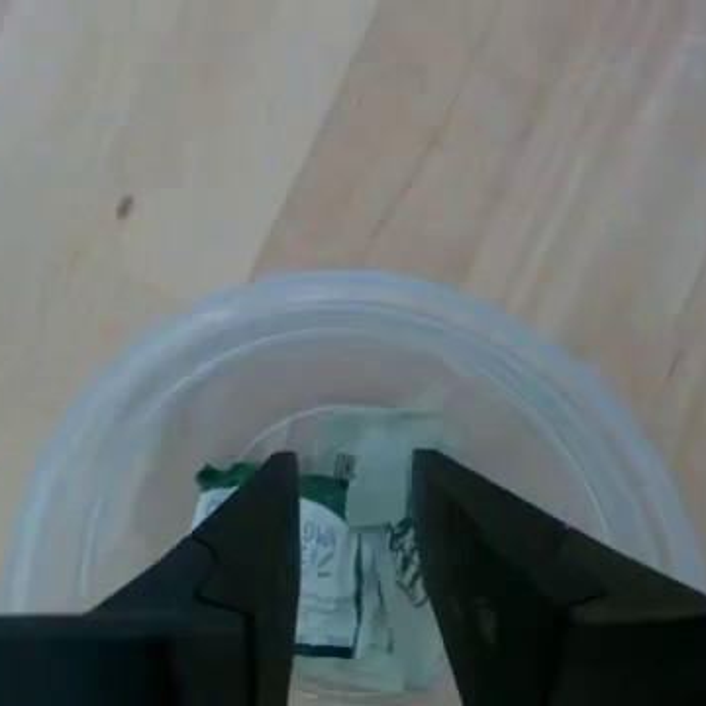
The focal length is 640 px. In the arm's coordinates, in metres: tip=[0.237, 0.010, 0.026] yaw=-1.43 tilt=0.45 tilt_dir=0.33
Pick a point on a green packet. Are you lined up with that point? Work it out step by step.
Green packet: at (328, 618)
Spot straight below the gripper: (351, 458)
Offset right in the picture: about -0.005 m
Offset up in the picture: about -0.033 m
Picture right, in the arm's axes = (cos(yaw), sin(yaw)) = (cos(-1.43), sin(-1.43)) = (0.140, -0.990)
Picture up, in the arm's axes = (-sin(yaw), cos(yaw)) = (0.990, 0.140)
Move = offset right * picture right + offset up * picture up = -0.005 * (0.140, -0.990) + (-0.033) * (0.990, 0.140) = (-0.033, 0.000) m
Goal = tip + move = (0.237, 0.010) + (-0.033, 0.000) = (0.204, 0.010) m
Length of the move = sqrt((-0.033)^2 + 0.000^2) = 0.033 m
Lined up (within 0.02 m)? 0.033 >= 0.02, so no
